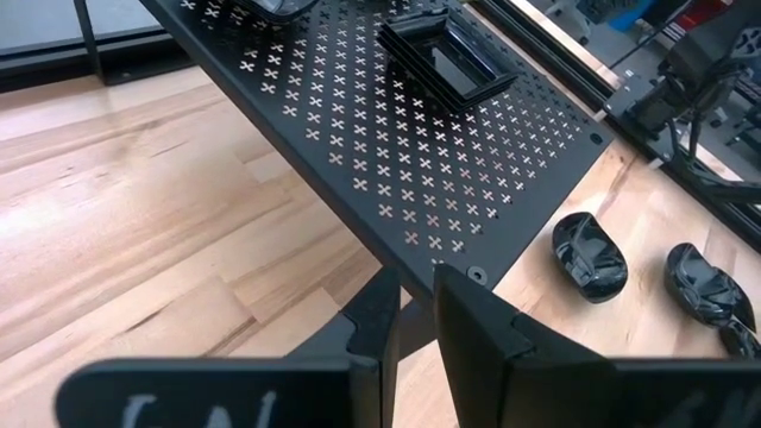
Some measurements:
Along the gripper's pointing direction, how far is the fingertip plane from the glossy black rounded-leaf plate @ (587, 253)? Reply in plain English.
24.9 cm along the approach axis.
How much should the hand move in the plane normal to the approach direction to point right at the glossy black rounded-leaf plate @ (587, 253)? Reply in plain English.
Move the gripper 19.2 cm right and 10.8 cm down.
